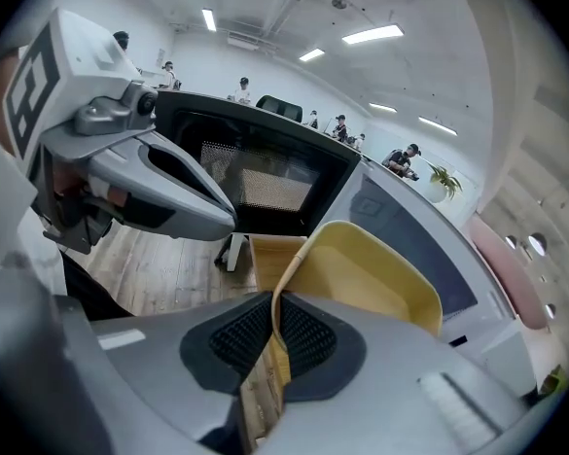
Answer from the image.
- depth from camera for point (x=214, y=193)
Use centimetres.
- It's 10.7 cm away.
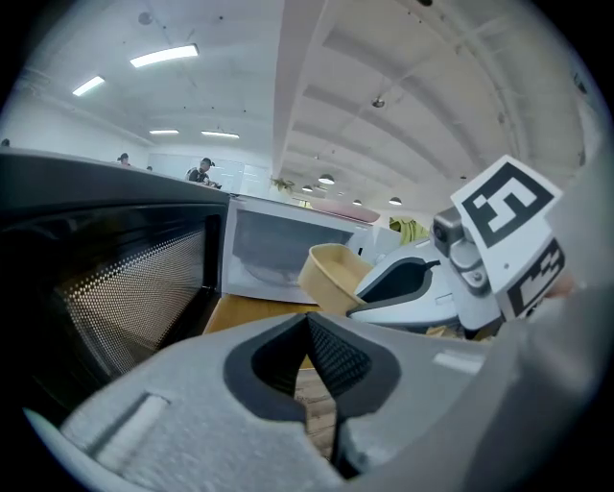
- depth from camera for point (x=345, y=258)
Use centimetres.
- It's 29.6 cm away.
